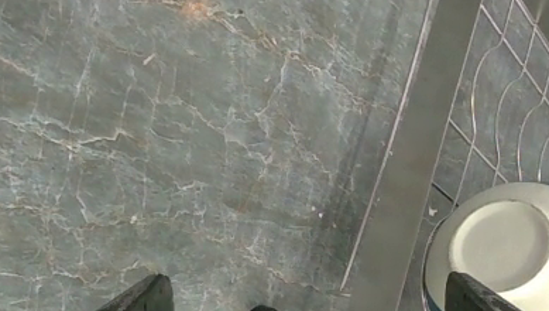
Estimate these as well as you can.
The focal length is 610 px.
### In the actual world, the surface at (311,34) is how far from the surface at (96,132)? (Unit: inches)
5.6

### Quick one: depth of the surface at (311,34)? (Unit: inches)
13.9

### Estimate how far from the lens the surface at (96,132) is. (Unit: inches)
10.5

